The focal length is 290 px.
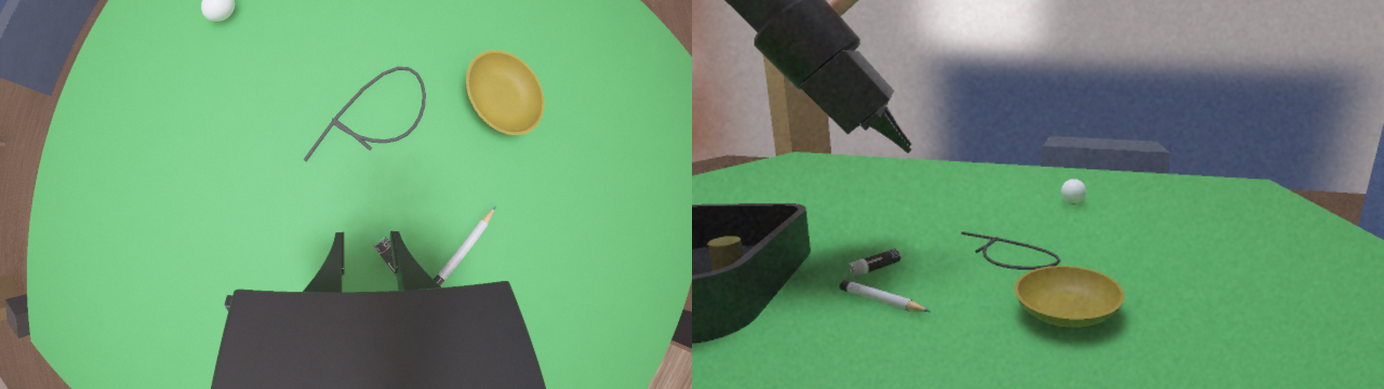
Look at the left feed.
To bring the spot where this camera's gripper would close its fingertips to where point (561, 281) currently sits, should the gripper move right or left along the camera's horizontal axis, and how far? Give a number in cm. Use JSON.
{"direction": "right", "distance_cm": 22.9}

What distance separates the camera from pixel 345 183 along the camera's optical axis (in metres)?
0.27

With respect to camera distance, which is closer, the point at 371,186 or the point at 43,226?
the point at 371,186

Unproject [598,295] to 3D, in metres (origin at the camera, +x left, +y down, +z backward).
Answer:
(-0.314, 0.126, -0.247)

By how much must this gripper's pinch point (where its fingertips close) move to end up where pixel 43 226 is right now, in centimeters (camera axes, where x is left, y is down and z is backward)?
(50.9, 3.2, -13.9)

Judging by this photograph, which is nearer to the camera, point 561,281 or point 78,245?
point 561,281

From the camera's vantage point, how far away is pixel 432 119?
0.868 feet

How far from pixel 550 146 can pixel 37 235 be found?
0.76 m

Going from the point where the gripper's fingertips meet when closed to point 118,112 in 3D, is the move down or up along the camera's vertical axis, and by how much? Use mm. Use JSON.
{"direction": "up", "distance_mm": 127}

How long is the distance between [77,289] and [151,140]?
0.27 metres

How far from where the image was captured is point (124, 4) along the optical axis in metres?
0.29

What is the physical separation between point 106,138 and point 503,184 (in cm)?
47.6

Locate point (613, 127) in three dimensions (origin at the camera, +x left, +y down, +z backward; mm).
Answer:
(-345, -86, -253)

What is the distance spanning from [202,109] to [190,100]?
22mm

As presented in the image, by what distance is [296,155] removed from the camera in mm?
269

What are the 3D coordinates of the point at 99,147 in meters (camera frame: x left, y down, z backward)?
(0.327, -0.062, -0.283)

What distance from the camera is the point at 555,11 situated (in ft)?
0.86

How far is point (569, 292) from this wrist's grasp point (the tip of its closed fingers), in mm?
281

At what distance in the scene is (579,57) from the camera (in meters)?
0.26

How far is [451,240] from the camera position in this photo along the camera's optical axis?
0.852 ft

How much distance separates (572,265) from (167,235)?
45.3 centimetres

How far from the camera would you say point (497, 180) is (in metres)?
0.26

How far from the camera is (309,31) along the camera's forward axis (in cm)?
27.4

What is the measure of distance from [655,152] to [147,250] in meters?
0.70

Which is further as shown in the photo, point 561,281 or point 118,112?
point 118,112
